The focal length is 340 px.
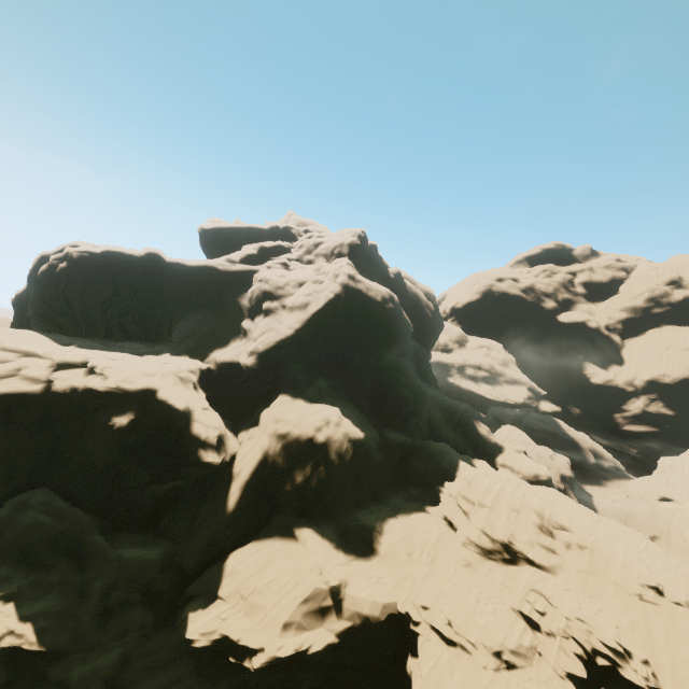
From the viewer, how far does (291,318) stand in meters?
39.6

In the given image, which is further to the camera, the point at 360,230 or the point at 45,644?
the point at 360,230

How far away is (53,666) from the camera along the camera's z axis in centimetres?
1662

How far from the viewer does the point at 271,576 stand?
68.9 feet

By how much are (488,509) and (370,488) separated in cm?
1000

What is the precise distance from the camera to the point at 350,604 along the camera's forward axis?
20.0 meters

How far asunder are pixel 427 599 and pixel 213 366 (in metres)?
26.9

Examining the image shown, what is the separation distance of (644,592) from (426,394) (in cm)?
2627

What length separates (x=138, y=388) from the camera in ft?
82.9

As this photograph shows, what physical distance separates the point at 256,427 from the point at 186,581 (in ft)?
37.8

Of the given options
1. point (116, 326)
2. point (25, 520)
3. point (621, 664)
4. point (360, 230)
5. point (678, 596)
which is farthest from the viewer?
point (360, 230)

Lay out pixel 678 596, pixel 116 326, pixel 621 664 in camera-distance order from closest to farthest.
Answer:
pixel 621 664 → pixel 678 596 → pixel 116 326

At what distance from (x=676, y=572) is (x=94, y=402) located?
46619 millimetres

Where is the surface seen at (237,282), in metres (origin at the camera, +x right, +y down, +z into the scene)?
(-14.64, -8.46, 47.09)

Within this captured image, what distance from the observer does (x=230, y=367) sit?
35594 mm

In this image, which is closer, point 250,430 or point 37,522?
point 37,522

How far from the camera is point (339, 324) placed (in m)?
41.2

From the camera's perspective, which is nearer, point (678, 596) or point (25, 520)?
point (678, 596)

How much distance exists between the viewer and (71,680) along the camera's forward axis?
1634 cm

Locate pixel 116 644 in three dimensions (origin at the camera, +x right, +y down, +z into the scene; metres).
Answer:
(-12.14, 15.99, 18.38)

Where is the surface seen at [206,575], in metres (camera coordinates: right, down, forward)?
(-8.55, 14.28, 21.30)

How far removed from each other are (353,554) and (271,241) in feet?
153

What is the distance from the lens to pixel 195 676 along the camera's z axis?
60.3 ft
